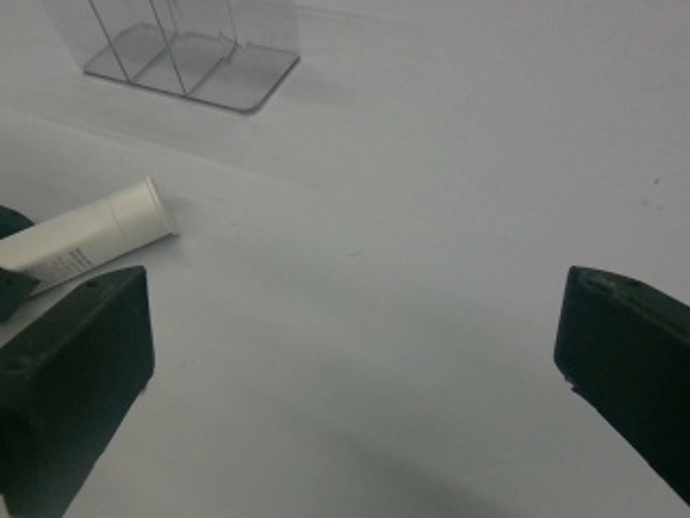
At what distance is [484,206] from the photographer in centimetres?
20.0

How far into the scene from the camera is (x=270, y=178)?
0.705 ft

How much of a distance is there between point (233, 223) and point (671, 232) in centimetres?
17.4

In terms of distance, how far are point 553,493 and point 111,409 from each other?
0.407ft

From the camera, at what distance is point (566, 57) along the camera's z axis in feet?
0.844

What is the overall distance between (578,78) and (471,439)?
0.195 meters

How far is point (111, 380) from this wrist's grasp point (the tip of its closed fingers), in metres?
0.057

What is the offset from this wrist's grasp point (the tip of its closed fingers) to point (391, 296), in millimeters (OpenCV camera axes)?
(17, 8, 64)

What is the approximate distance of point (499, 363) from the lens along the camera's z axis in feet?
0.527

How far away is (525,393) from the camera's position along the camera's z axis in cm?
15.5

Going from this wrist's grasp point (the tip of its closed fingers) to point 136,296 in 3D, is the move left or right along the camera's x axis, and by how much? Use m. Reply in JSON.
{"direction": "left", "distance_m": 0.038}

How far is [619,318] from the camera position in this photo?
0.080 meters

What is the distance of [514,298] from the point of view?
17.5 centimetres

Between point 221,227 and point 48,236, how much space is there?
66mm

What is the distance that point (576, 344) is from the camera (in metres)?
0.090

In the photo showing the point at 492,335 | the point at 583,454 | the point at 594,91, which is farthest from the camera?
the point at 594,91

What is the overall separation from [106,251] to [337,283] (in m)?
0.092

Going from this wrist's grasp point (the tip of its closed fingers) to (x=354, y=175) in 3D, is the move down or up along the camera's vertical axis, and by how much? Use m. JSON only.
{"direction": "up", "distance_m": 0.044}

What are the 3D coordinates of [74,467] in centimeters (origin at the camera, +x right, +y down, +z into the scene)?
(-3.9, 3.0, 6.4)

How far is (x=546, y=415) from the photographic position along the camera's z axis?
151 mm

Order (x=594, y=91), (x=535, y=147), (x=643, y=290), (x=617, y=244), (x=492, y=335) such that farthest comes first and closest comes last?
1. (x=594, y=91)
2. (x=535, y=147)
3. (x=617, y=244)
4. (x=492, y=335)
5. (x=643, y=290)

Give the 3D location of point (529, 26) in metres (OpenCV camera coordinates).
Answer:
(0.105, -0.133, 0.275)

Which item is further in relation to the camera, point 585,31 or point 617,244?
point 585,31

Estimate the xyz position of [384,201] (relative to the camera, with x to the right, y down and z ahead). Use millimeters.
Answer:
(17, -25, 204)

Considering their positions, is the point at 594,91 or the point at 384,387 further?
the point at 594,91

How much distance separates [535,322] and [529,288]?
14mm
